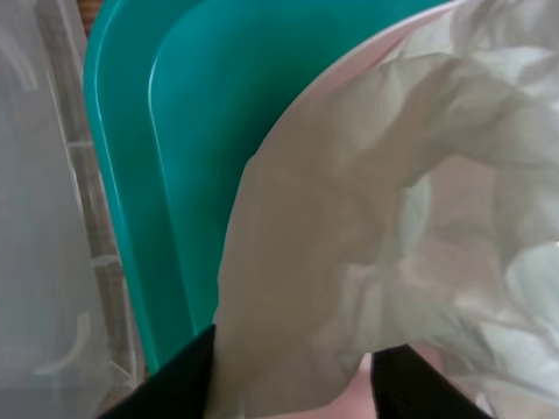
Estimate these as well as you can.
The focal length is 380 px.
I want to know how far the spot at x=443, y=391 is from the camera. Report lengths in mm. 61
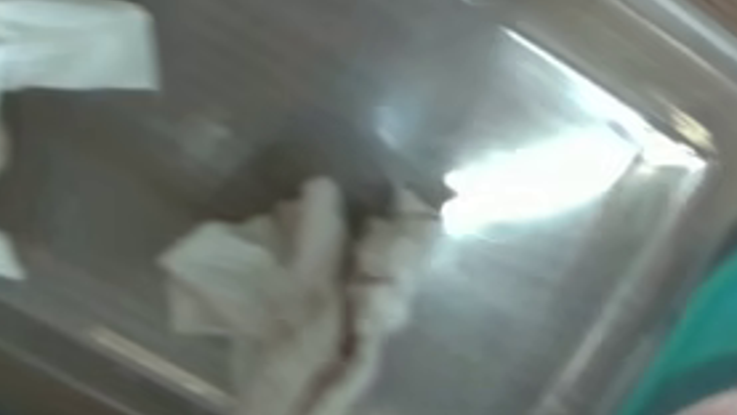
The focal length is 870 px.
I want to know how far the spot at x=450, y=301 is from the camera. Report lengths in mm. 296
